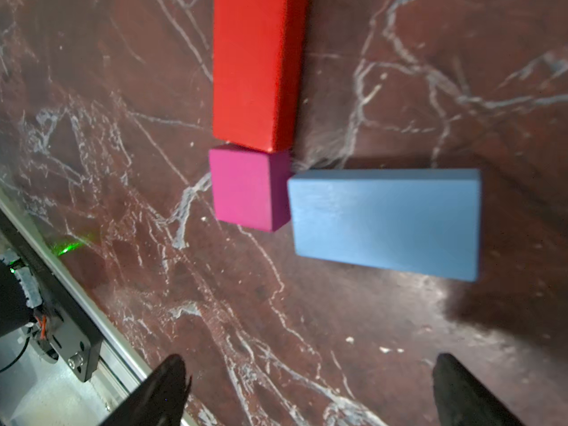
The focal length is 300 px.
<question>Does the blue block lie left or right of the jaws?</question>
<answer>right</answer>
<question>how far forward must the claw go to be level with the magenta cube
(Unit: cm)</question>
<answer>4.4 cm</answer>
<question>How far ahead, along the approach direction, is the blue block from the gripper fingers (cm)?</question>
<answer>1.9 cm</answer>
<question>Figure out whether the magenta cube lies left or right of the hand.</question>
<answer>left</answer>
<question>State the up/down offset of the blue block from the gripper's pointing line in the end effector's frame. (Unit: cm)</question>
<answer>4.0 cm up</answer>
